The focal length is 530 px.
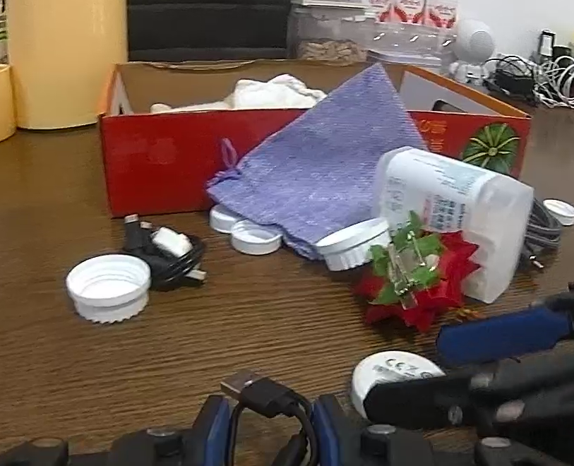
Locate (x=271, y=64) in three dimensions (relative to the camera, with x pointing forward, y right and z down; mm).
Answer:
(543, -16, -180)

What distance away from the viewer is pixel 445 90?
0.510 m

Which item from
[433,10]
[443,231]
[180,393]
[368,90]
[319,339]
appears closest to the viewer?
[180,393]

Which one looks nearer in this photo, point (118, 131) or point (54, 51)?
point (118, 131)

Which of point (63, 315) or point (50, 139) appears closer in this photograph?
point (63, 315)

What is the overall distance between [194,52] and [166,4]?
3.06 inches

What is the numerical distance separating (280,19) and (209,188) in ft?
1.467

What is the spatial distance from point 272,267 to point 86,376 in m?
0.124

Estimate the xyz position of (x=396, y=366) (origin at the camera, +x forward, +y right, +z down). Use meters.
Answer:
(0.211, 0.046, 0.055)

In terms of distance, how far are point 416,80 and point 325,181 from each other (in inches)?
10.71

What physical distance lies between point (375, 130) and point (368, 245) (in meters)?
0.112

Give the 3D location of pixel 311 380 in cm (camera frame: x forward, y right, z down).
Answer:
(21.6, 1.1, 6.2)

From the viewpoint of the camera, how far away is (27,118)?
52.2 cm

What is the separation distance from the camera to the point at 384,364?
21.0 cm

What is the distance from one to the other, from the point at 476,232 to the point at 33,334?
0.736ft

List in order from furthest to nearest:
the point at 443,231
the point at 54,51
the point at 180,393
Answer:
the point at 54,51 → the point at 443,231 → the point at 180,393

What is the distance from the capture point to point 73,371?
0.209 meters

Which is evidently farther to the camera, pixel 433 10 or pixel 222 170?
pixel 433 10

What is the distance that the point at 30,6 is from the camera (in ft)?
1.534

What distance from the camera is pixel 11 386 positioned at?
7.77 inches

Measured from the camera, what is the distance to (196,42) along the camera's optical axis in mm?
673

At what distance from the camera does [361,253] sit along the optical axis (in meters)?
0.270

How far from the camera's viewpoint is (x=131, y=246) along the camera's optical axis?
0.900ft
